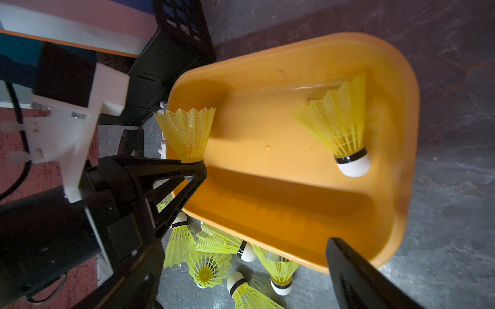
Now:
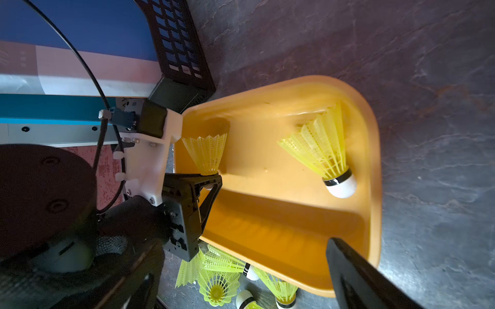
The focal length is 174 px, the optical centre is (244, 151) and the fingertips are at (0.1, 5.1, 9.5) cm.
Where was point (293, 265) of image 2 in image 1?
[298, 244]
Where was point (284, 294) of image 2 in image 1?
[283, 275]
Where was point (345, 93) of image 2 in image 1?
[382, 53]
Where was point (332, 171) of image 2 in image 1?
[348, 147]
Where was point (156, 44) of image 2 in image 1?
out of view
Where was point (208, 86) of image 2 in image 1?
[208, 52]
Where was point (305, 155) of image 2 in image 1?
[322, 128]
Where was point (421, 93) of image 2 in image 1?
[449, 70]
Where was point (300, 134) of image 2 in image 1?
[321, 104]
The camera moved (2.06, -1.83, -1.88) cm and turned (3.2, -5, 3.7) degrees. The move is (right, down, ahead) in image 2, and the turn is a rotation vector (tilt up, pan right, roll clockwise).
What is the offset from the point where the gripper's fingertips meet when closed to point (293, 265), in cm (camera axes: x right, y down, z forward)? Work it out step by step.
In image 1: (298, 244)
Lens distortion: small
Without the rotation = (298, 244) rotated by (-3.2, 5, -3.7) degrees = (324, 256)
Disparity in x = 324 - 293 = 31 px
Pixels from centre = 324 - 244 = 80 px
Depth = (focal length × move right - pixels from centre × move ahead) / disparity = (174 × 2.06 - 80 × (-1.88)) / 31 = (358.44 - (-150.4)) / 31 = 508.84 / 31 = 16.4 cm
Right of the camera ≈ 4.7 cm
Down from the camera ≈ 10.1 cm
From the fingertips = (right, down, depth) - fingertips = (4.7, 10.1, 16.4) - (0.1, 5.1, 9.5) = (4.6, 5.0, 6.9) cm
If I closed now, would that point be between the fingertips? no
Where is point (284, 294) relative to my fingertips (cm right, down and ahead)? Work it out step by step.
In image 1: (283, 275)
Lens distortion: small
Without the rotation = (283, 275) rotated by (-3.2, 5, -3.7) degrees = (310, 290)
Disparity in x = 310 - 284 = 26 px
Pixels from centre = 310 - 244 = 66 px
Depth = (focal length × move right - pixels from centre × move ahead) / disparity = (174 × 2.06 - 66 × (-1.88)) / 26 = (358.44 - (-124.08)) / 26 = 482.52 / 26 = 18.6 cm
Right of the camera ≈ 4.3 cm
Down from the camera ≈ 14.4 cm
From the fingertips = (right, down, depth) - fingertips = (4.3, 14.4, 18.6) - (0.1, 5.1, 9.5) = (4.2, 9.3, 9.1) cm
If I closed now, would that point be between the fingertips? no
